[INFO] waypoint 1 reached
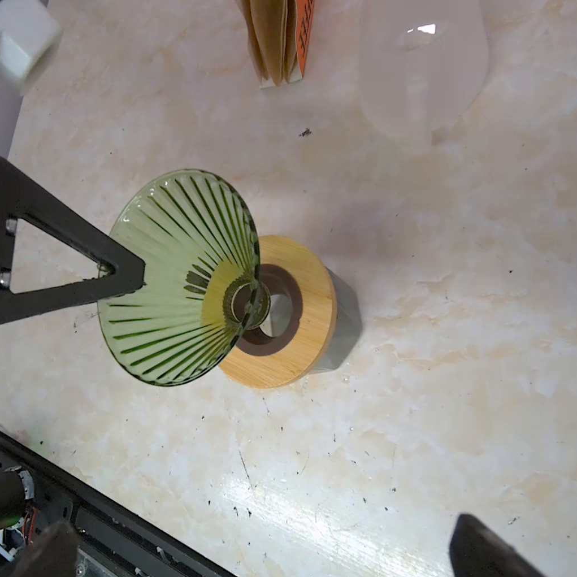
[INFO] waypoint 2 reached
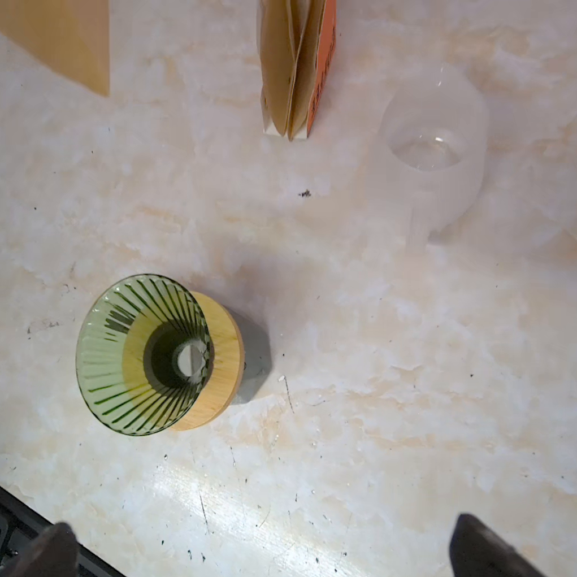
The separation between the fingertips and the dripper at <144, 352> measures 22 cm.
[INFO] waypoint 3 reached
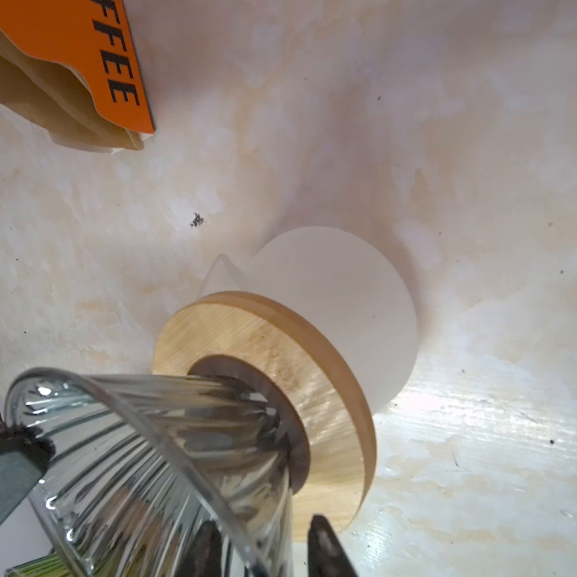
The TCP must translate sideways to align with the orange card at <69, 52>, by 10 cm to the left.
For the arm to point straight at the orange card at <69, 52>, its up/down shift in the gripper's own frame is 12 cm up.
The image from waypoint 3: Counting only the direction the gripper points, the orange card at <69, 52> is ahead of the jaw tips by 17 cm.
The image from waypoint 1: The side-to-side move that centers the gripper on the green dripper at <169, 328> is 5 cm to the left.
